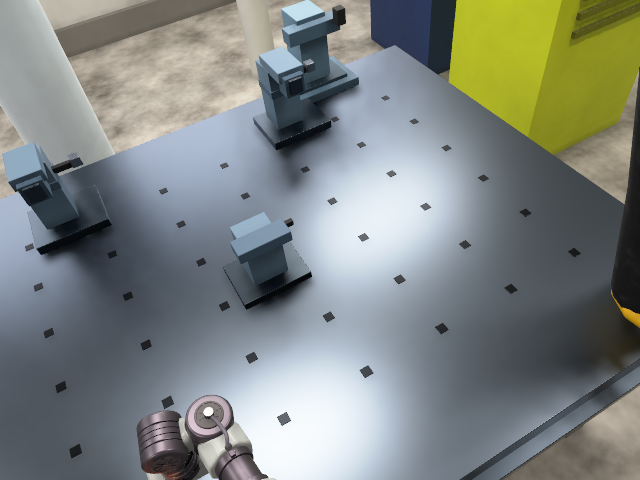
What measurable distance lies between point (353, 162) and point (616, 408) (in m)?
1.288

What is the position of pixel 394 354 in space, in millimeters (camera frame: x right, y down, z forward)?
(161, 247, 1129)

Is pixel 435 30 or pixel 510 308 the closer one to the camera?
pixel 510 308

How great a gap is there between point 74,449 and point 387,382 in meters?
0.649

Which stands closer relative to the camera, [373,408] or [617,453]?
[373,408]

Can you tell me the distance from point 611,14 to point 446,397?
1.988m

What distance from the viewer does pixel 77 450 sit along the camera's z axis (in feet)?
3.460

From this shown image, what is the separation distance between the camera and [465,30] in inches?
101.30

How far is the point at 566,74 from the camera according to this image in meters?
2.337

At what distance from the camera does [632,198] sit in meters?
0.839

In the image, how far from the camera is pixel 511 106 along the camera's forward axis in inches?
99.02

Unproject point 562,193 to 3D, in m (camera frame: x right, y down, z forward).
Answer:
(0.645, -0.124, 1.392)

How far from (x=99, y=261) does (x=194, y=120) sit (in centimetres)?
204.2

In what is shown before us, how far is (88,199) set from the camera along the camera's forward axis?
1521 millimetres

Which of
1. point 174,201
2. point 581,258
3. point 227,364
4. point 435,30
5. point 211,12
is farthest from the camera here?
point 211,12

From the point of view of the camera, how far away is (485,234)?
4.347ft

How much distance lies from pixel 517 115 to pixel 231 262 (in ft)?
5.870

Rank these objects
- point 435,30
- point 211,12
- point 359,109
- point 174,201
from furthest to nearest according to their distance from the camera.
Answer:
point 211,12, point 435,30, point 359,109, point 174,201

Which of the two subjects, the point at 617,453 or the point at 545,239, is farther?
the point at 617,453

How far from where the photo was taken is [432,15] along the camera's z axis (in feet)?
9.868

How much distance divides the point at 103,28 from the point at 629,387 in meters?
4.131

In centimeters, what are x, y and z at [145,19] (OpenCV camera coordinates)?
(-135.5, -171.3, 406.5)

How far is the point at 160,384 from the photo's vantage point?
44.74 inches
